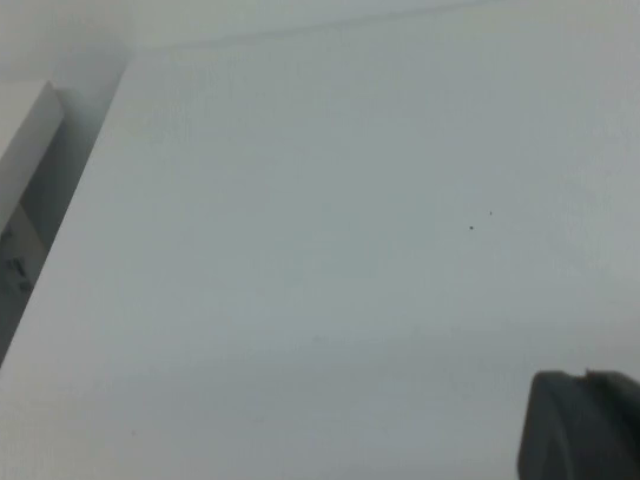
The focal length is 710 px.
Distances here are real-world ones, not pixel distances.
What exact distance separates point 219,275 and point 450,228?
4.39 inches

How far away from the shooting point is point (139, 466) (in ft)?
0.855

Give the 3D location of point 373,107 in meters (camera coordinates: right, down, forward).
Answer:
(0.032, -0.079, 0.430)

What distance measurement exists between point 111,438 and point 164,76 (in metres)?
0.295

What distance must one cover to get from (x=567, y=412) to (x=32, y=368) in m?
0.261

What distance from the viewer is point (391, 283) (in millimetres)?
316

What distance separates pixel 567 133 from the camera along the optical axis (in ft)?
1.265

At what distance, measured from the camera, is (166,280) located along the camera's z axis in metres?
0.336

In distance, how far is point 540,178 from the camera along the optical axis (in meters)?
0.359

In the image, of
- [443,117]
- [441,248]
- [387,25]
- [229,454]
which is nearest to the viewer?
[229,454]

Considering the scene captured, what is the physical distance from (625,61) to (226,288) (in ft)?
0.914

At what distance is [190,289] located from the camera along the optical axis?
1.079 ft

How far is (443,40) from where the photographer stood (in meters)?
0.482

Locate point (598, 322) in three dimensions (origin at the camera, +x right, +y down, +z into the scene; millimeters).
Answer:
(110, 33, 286)

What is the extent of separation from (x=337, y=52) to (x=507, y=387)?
0.294 metres

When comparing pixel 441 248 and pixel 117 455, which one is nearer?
pixel 117 455

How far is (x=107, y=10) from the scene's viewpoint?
51.1cm

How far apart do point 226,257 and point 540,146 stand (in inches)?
6.85

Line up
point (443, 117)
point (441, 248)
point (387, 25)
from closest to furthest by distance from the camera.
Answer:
point (441, 248) < point (443, 117) < point (387, 25)

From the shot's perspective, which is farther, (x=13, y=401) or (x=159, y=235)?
(x=159, y=235)

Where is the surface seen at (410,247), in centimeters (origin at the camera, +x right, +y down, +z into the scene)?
(4.2, 0.3, 33.3)

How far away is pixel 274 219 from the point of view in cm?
36.1
